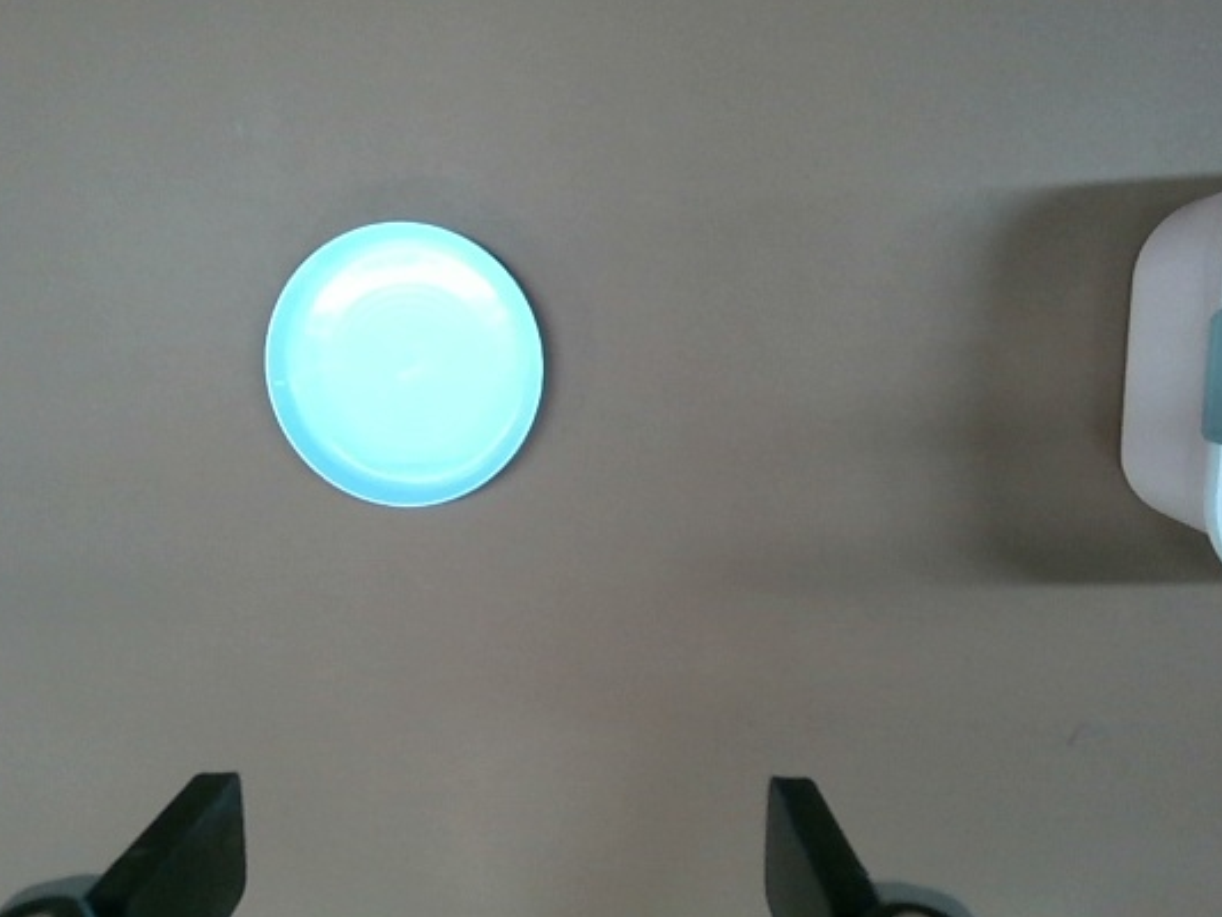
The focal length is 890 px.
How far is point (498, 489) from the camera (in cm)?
61.1
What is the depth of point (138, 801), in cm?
67.6
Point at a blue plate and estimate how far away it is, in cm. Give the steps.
Location: (402, 333)
Edges: (404, 223), (404, 505)
Apparent size = 505 - 223 = 282 px
Actual size ~ 18.6 cm
Distance = focal length * actual size / apparent size = 890 * 18.6 / 282 = 58.7 cm
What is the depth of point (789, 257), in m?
0.57
